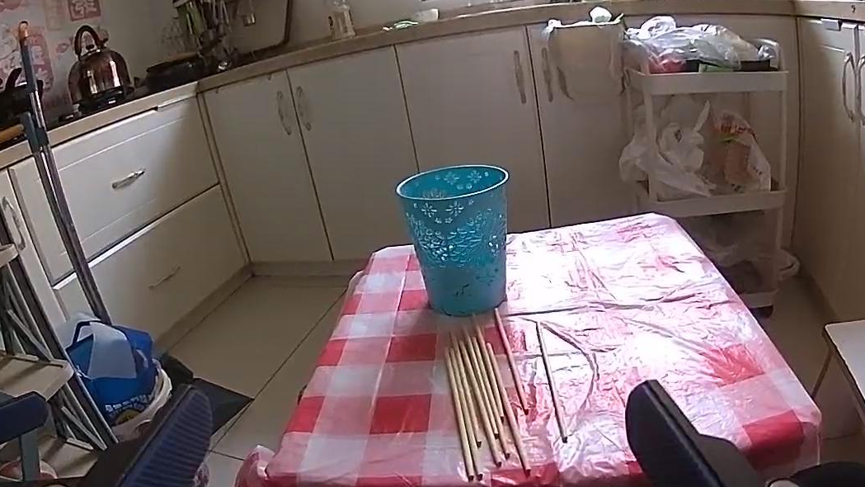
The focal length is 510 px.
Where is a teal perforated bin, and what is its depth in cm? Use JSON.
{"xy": [453, 207], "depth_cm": 55.7}
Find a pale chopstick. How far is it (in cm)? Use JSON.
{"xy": [535, 323], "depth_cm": 58.0}
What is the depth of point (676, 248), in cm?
65.9
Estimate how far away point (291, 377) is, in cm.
129.0
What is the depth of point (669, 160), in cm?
101.4
